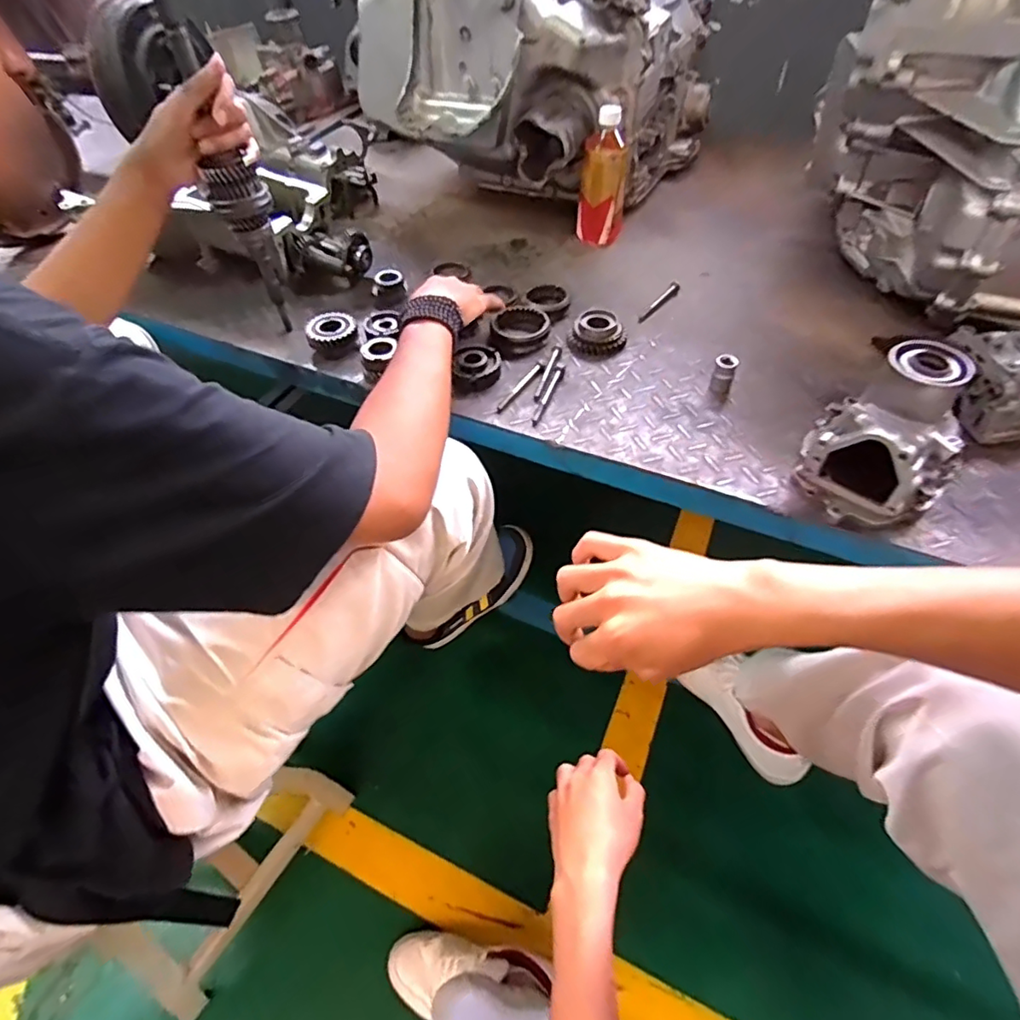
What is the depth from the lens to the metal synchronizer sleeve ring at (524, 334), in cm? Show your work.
Edges: (490, 330), (551, 330)
Physical size parallel to the image plane ≈ 8.2 cm
Size in pixels = 551 - 490 = 61 px
Focal length ≈ 570 px
Depth = focal length × physical size / size in pixels = 570 × 8.2 / 61 = 76.6 cm
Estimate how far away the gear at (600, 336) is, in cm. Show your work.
Edges: (567, 340), (626, 340)
Physical size parallel to the image plane ≈ 7.9 cm
Size in pixels = 626 - 567 = 59 px
Depth = focal length × physical size / size in pixels = 570 × 7.9 / 59 = 76.3 cm
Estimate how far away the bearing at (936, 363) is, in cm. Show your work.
Edges: (889, 349), (973, 377)
Physical size parallel to the image plane ≈ 7.8 cm
Size in pixels = √((973 - 889)² + (377 - 349)²) = 89 px
Depth = focal length × physical size / size in pixels = 570 × 7.8 / 89 = 50.0 cm
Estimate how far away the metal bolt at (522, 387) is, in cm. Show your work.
Edges: (543, 363), (496, 413)
Physical size parallel to the image plane ≈ 8.5 cm
Size in pixels = √((543 - 496)² + (413 - 363)²) = 69 px
Depth = focal length × physical size / size in pixels = 570 × 8.5 / 69 = 70.2 cm
